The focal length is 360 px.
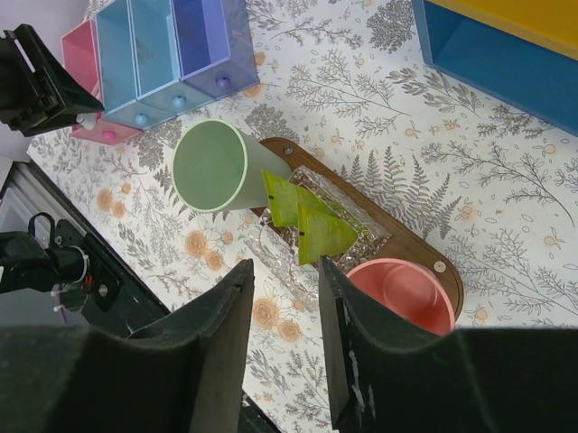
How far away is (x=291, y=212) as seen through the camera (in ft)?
0.931

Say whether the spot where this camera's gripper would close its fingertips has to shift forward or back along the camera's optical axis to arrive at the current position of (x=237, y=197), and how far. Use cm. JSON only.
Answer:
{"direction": "forward", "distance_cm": 16.8}

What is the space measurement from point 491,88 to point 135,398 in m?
0.414

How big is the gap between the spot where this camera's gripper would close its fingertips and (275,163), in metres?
0.244

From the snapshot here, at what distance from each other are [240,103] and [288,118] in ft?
0.267

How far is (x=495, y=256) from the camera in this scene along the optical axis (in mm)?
361

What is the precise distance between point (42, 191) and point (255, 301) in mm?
522

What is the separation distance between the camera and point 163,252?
55.3 centimetres

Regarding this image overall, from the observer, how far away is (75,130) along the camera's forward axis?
537 millimetres

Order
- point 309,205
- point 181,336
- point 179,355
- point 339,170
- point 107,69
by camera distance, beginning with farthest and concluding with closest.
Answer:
point 107,69
point 339,170
point 309,205
point 181,336
point 179,355

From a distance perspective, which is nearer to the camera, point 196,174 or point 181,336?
point 181,336

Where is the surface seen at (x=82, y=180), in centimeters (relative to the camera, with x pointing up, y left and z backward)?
(7.2, 37.7, -64.2)

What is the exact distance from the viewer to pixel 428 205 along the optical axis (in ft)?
1.278

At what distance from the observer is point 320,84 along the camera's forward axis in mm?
447

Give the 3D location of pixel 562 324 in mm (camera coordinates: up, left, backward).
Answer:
(-99, -261, -335)

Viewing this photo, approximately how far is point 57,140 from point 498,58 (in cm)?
73.5

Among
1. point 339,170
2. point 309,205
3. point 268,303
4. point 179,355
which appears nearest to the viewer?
point 179,355

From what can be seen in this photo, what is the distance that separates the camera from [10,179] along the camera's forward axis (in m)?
0.745

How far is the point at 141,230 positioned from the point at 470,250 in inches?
18.78

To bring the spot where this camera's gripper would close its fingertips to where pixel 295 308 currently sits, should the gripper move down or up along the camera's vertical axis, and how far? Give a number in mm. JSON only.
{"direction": "down", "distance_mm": 94}

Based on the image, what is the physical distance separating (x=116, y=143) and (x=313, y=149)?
1.189 feet

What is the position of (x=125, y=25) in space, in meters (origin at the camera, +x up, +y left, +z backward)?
(0.311, 0.261, -0.560)

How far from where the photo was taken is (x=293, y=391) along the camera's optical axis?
453 mm

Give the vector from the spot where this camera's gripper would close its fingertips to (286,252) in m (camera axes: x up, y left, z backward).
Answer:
(-0.022, 0.002, -0.311)

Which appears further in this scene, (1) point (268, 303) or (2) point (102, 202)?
(2) point (102, 202)

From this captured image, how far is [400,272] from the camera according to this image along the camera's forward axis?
1.219ft

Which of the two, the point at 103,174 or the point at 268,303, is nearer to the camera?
the point at 268,303
